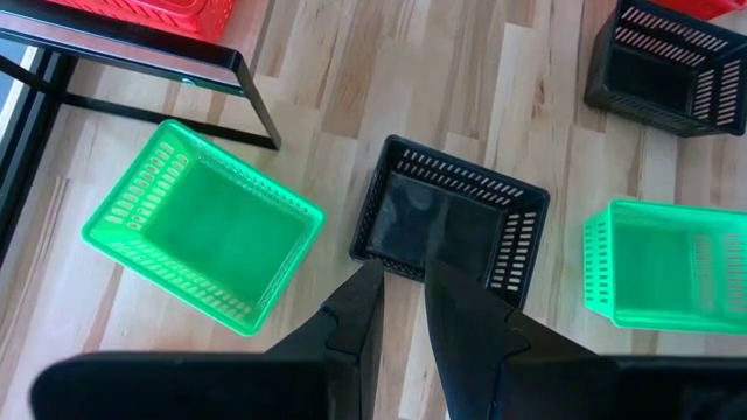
I need the approach-axis distance from the fingertips to the green basket at pixel 206,228. In mm, please. Roughly is fine. 224 millimeters.
please estimate depth for the black basket at pixel 449,228
In mm, please. Roughly is fine. 377 millimeters.
Tell me the sideways offset of the green basket at pixel 206,228 relative to the end effector. In mm, please. Roughly is fine. 167 millimeters left.
How much lateral travel brings the tool tip in line with the black basket at pixel 449,228, in mm? Roughly is fine. 62 millimeters right.
